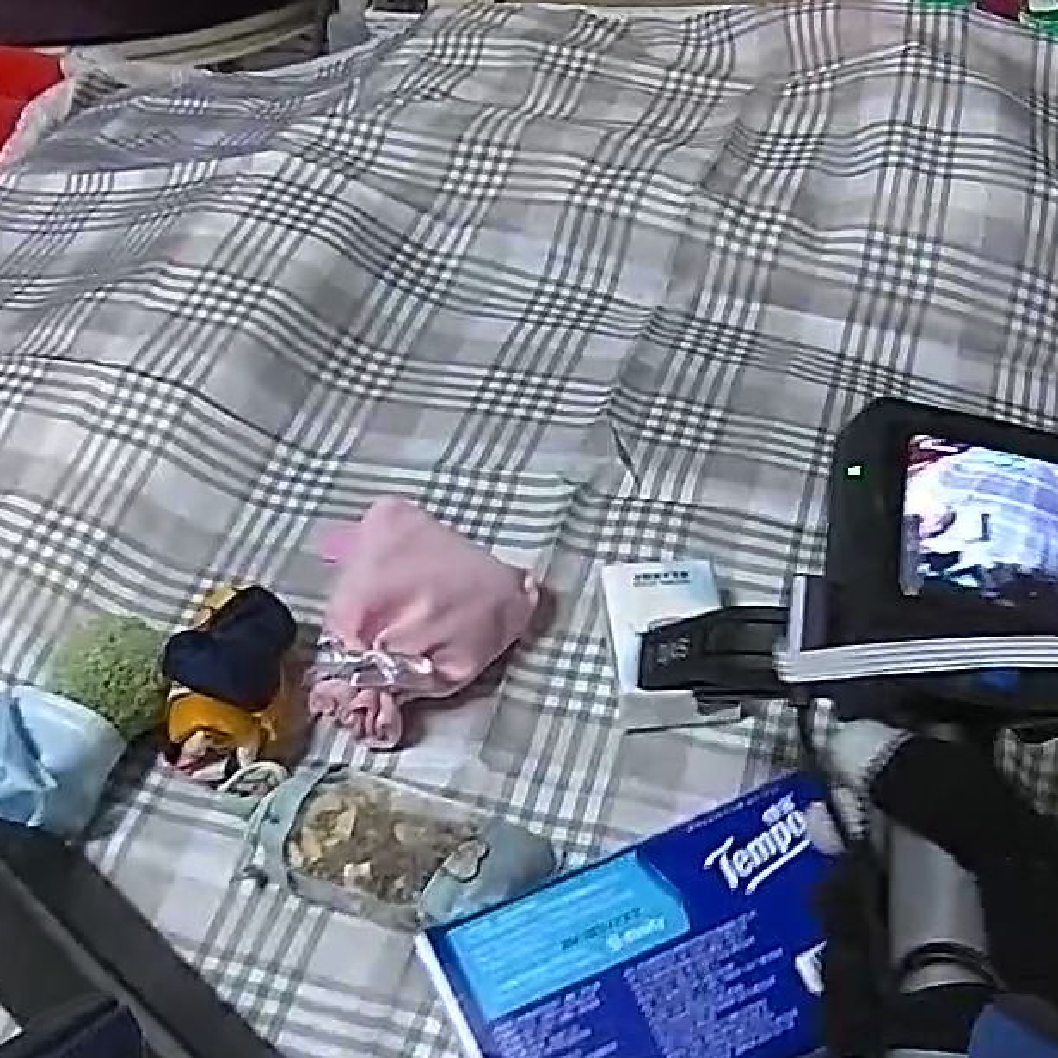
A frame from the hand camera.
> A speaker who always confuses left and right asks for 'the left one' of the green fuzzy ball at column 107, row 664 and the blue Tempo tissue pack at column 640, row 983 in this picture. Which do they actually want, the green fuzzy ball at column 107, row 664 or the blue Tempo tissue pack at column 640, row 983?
the blue Tempo tissue pack
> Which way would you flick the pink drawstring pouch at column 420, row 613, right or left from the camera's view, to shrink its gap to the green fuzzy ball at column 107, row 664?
left
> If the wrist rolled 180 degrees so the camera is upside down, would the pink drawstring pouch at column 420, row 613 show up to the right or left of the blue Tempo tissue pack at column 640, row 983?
right
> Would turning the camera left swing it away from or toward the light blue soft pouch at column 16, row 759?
toward
